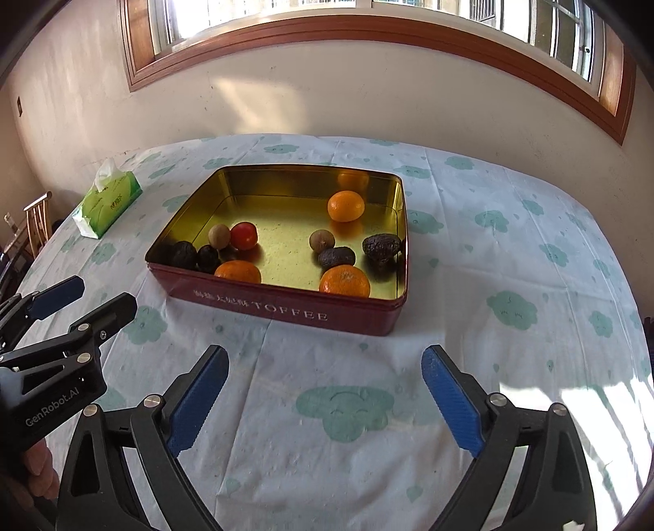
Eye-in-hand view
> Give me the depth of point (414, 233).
Looks like 27.3 cm.
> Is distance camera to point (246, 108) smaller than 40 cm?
no
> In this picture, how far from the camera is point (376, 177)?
Approximately 27.0 cm.
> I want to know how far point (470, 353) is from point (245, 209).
30.2 cm
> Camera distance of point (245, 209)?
Roughly 30.8 cm.
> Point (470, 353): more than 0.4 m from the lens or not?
no
